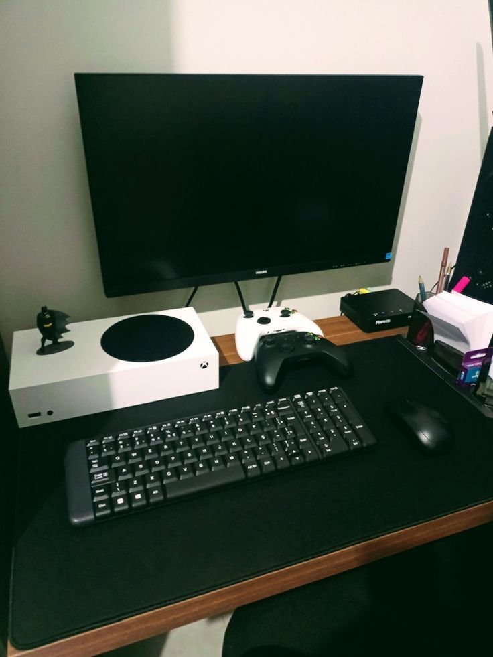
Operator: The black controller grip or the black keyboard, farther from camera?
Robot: The black controller grip is deeper.
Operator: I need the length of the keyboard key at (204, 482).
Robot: My estimate is 9.5 cm.
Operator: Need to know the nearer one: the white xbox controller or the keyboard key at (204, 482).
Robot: The keyboard key is nearer the lens.
